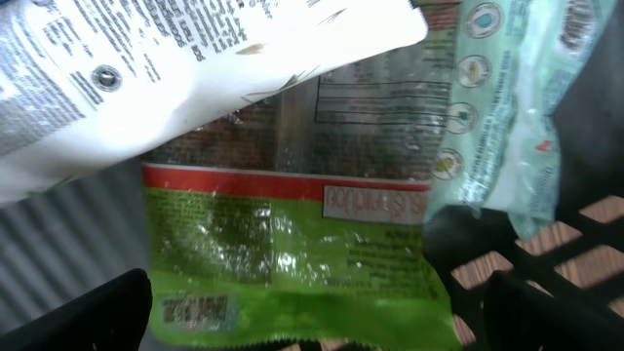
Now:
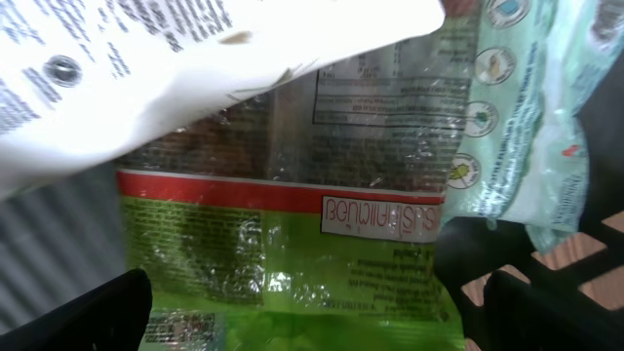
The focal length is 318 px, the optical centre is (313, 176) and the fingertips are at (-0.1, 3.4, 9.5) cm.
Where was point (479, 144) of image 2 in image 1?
[461, 140]
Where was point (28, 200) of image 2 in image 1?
[63, 194]
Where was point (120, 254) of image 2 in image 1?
[142, 243]
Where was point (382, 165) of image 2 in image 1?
[375, 157]
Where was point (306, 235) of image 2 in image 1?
[309, 219]
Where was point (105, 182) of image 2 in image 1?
[131, 178]
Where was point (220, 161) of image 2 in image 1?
[234, 155]
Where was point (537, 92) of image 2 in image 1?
[511, 94]
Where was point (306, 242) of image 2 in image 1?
[309, 226]
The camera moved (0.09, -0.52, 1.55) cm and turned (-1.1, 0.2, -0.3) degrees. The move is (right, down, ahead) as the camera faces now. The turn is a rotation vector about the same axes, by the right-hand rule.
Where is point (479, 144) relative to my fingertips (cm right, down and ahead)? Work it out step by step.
Match in image 1: (461, 140)
Lens distortion: small
Corrected for the turn = (461, 140) rotated by (1.1, -0.2, 0.3) degrees = (460, 135)
Shift in x = 460 - 479 = -19 px
Pixels from centre = 460 - 313 = 147 px
Depth = (focal length * move right - pixels from centre * move ahead) / shift = (318 * 0.09 - 147 * 1.55) / (-19) = (28.62 - 227.85) / (-19) = -199.23 / (-19) = 10.5 cm
Right of the camera = (x - centre x) * depth / focal length = (479 - 313) * 10.5 / 318 = 5.5 cm
Down from the camera = (y - centre y) * depth / focal length = (144 - 176) * 10.5 / 318 = -1.1 cm
From the fingertips = (right, down, depth) - fingertips = (5.5, -1.1, 10.5) - (-0.1, 3.4, 9.5) = (5.6, -4.5, 1.0) cm
Would closing now pinch that exact spot? no
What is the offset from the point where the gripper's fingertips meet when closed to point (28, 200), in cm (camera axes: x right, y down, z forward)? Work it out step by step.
Match in image 1: (63, 194)
Lens distortion: small
Corrected for the turn = (63, 194) rotated by (1.1, -0.2, 0.3) degrees = (61, 187)
Shift in x = 61 - 28 = 33 px
Pixels from centre = 61 - 313 = -252 px
Depth = (focal length * move right - pixels from centre * move ahead) / shift = (318 * 0.09 - (-252) * 1.55) / 33 = (28.62 - (-390.6)) / 33 = 419.22 / 33 = 12.7 cm
Right of the camera = (x - centre x) * depth / focal length = (28 - 313) * 12.7 / 318 = -11.4 cm
Down from the camera = (y - centre y) * depth / focal length = (200 - 176) * 12.7 / 318 = 1.0 cm
From the fingertips = (right, down, depth) - fingertips = (-11.4, 1.0, 12.7) - (-0.1, 3.4, 9.5) = (-11.3, -2.4, 3.2) cm
Would closing now pinch that exact spot? no
